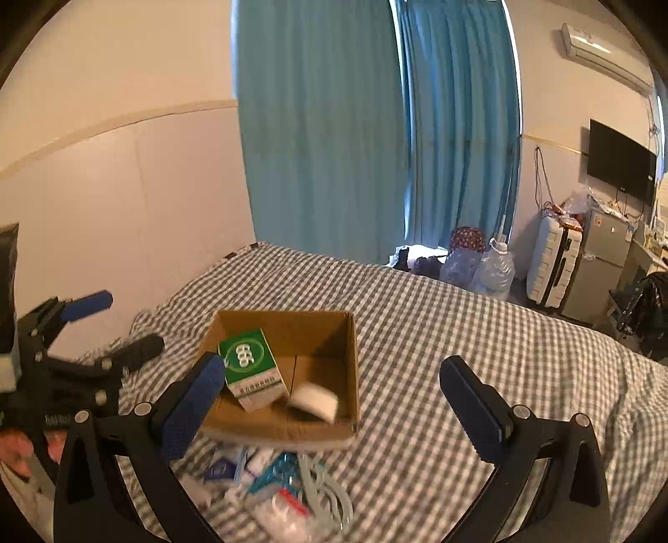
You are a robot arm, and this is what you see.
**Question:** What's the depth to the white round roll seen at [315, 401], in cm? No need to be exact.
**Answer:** Approx. 29 centimetres.

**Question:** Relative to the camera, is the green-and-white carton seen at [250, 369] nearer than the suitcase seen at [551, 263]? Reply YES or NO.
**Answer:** YES.

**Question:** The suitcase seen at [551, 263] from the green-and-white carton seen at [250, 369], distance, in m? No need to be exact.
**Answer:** Approx. 1.75 metres.

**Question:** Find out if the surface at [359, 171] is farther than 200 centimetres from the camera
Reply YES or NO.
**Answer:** NO.

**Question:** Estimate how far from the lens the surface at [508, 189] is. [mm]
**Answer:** Approx. 1590 millimetres.

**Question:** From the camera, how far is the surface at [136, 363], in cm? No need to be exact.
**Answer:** Approx. 11 centimetres.

